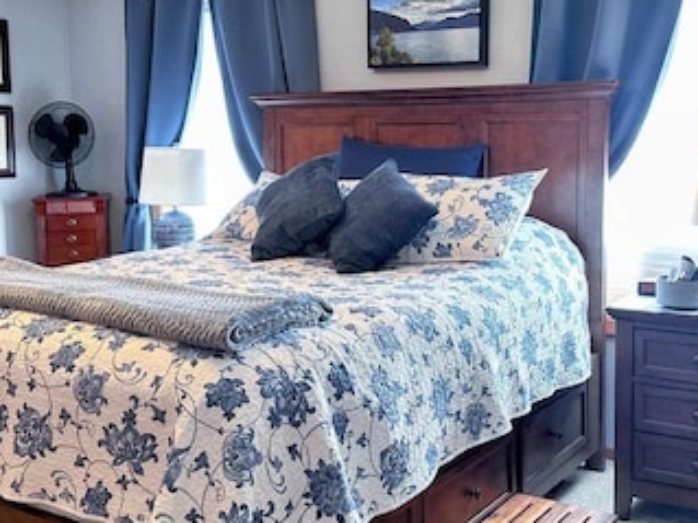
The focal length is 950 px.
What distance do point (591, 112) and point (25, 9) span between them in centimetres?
325

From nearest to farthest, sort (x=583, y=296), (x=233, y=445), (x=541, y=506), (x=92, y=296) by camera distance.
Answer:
(x=233, y=445) → (x=92, y=296) → (x=541, y=506) → (x=583, y=296)

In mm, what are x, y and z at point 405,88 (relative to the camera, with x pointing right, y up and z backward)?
(257, 781, -4257)

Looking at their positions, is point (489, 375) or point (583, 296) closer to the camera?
point (489, 375)

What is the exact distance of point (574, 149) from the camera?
372 cm

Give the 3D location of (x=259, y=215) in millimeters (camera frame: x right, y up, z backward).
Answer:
(-352, 182, -3716)

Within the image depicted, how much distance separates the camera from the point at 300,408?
6.79ft

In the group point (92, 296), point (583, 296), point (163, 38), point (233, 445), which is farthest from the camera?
point (163, 38)

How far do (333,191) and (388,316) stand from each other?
1.07 meters

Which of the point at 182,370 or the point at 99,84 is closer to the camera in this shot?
the point at 182,370

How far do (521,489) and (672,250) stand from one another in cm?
124

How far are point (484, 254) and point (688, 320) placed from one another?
27.2 inches

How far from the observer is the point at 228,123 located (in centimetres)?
489

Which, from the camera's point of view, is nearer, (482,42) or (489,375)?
(489,375)

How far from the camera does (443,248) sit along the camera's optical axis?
330 centimetres

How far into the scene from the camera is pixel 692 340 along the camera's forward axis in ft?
10.3

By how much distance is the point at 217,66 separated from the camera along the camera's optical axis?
4.96m

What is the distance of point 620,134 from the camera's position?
12.3 ft

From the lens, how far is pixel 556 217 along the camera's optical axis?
3.77 meters

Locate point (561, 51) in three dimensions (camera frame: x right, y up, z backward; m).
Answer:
(0.86, 0.85, -3.82)

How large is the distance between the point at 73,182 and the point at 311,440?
12.0ft

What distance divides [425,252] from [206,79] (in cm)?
221

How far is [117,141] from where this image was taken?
5412mm
